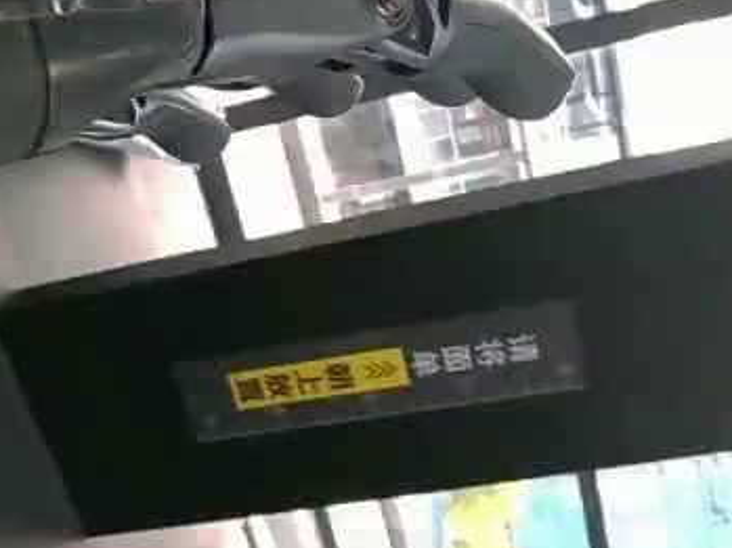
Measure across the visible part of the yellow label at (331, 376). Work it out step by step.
Real size ≈ 9.6 cm
Edges: (231, 393), (405, 365)
Size in pixels = √((405 − 231)² + (393 − 365)²) = 176 px
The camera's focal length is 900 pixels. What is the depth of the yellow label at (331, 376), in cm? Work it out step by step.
Distance = focal length × real size / size in pixels = 900 × 9.6 / 176 = 49.1 cm
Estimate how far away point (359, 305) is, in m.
0.452
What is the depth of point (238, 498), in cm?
51.2
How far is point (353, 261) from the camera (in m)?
0.444
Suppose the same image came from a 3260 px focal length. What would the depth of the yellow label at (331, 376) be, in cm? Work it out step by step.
Distance = focal length × real size / size in pixels = 3260 × 9.6 / 176 = 177.8 cm
